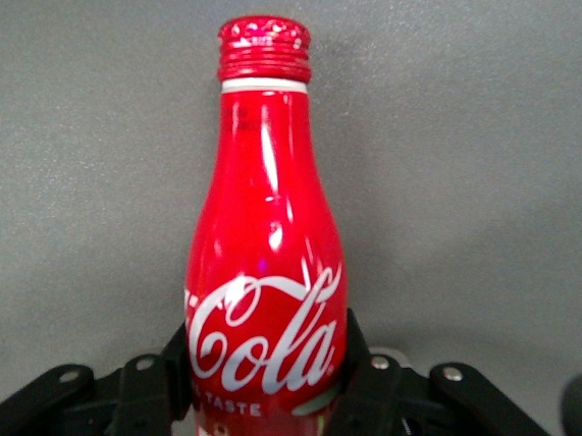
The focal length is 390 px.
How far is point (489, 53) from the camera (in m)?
0.146
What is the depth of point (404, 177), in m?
0.150
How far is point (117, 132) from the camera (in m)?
0.150
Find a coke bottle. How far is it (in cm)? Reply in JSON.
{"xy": [265, 282], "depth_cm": 10.5}
